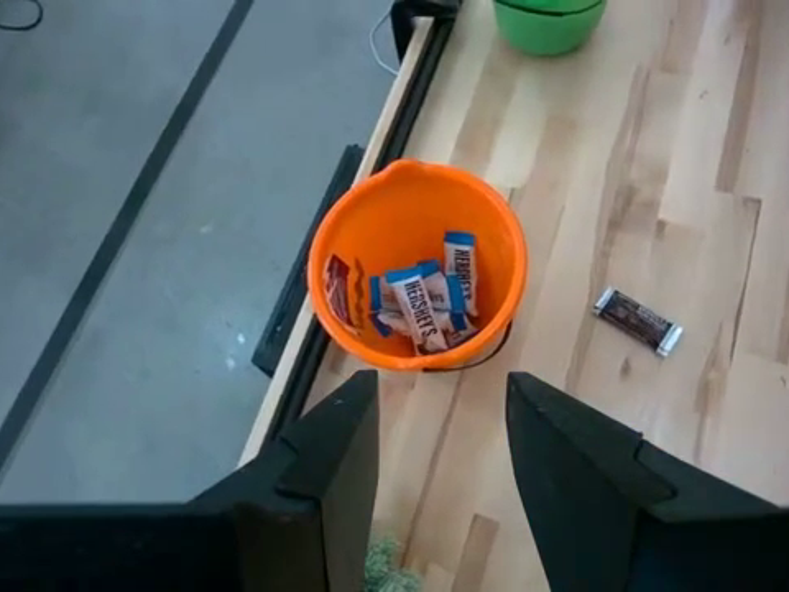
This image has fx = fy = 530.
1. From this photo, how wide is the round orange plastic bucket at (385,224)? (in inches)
6.7 in wide.
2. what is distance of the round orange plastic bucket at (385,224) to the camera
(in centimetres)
I'd estimate 47.9 cm.
